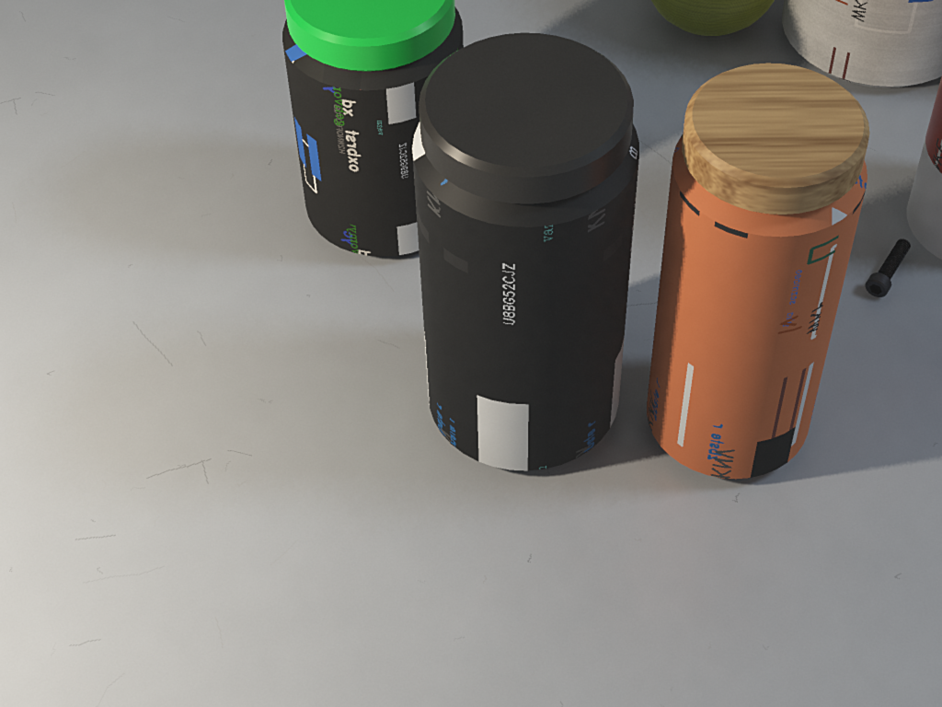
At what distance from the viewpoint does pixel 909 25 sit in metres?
0.679

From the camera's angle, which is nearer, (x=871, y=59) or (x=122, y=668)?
(x=122, y=668)

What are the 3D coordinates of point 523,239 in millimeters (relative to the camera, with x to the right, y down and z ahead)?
(16, -35, 483)

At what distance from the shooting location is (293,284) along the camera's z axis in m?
0.644

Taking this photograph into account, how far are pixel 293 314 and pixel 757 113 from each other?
227mm

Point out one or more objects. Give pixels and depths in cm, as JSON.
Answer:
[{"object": "bolt", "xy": [887, 271], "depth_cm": 63.3}]

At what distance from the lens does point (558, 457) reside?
0.572 metres

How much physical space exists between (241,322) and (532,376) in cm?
15.0

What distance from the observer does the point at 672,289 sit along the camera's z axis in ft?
1.711

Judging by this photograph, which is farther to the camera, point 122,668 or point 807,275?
point 122,668

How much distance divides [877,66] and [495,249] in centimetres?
28.6

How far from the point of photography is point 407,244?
64.2 centimetres

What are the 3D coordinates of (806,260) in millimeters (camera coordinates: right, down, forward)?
(102, -29, 485)

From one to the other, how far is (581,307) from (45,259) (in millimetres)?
256

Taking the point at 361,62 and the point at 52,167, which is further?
the point at 52,167

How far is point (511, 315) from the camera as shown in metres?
0.510

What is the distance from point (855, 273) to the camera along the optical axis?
64.2cm

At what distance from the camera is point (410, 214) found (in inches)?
24.79
